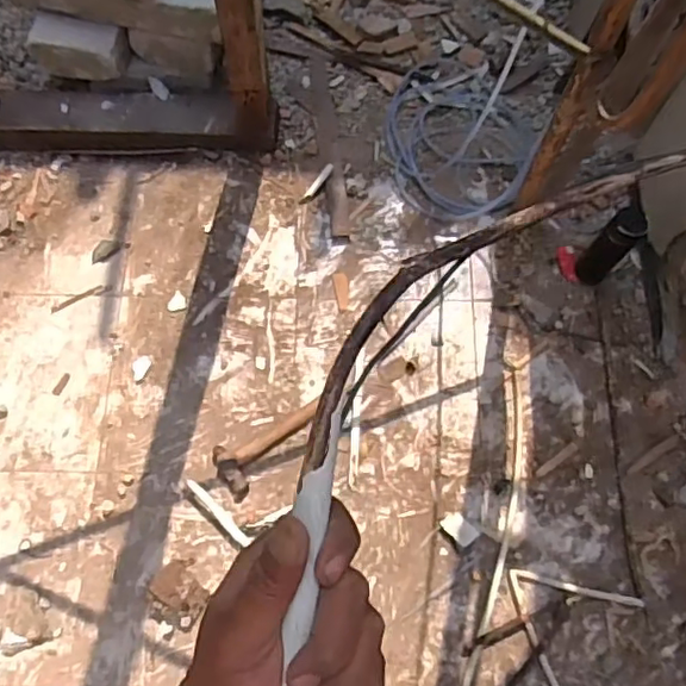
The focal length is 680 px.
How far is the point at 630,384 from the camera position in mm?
1425

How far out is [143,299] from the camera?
59.13 inches

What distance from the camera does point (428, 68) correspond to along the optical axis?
5.629 feet

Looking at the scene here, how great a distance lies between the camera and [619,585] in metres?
1.309

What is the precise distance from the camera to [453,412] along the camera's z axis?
1.420 metres

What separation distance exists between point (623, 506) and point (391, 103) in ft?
3.473

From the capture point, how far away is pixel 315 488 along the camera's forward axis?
0.293 meters

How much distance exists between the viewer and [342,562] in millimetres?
291

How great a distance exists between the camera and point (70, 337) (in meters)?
1.471

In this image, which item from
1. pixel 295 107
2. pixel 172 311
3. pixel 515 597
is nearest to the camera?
pixel 515 597

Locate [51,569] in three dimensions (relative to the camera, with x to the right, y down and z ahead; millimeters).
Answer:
(-557, 434, 1314)

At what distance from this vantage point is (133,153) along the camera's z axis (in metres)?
1.636

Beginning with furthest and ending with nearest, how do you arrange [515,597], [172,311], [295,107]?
[295,107], [172,311], [515,597]

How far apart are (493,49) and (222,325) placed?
960 mm

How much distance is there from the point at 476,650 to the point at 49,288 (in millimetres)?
1160

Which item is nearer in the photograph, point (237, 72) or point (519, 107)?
point (237, 72)

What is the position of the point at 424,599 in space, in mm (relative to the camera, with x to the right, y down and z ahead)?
(155, 488, 1304)

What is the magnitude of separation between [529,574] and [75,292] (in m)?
1.118

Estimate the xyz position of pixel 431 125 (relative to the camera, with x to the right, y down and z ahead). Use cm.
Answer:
(21.0, -51.4, 161.5)

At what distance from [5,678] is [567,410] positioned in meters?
1.194

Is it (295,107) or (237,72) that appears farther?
(295,107)

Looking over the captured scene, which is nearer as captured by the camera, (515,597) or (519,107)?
(515,597)

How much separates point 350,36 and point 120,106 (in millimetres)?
605
